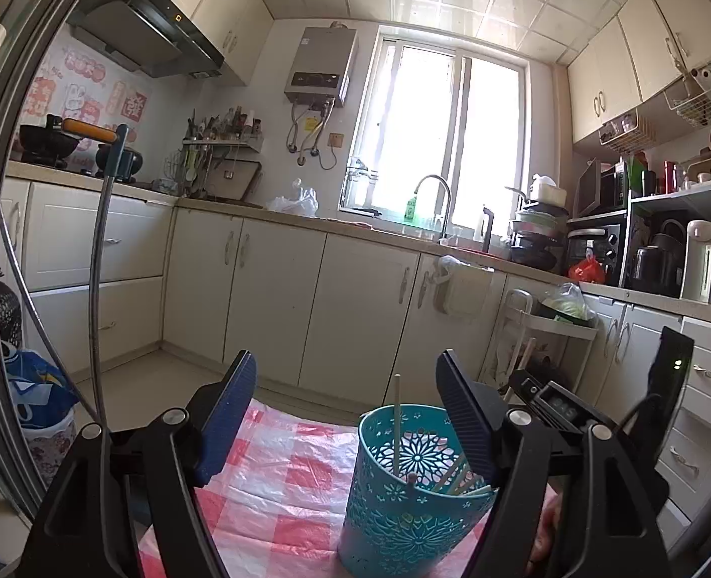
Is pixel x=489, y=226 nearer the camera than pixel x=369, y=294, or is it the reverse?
pixel x=369, y=294

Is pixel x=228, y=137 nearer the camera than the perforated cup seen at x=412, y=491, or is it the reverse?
the perforated cup seen at x=412, y=491

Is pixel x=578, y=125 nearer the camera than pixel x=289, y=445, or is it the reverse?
pixel x=289, y=445

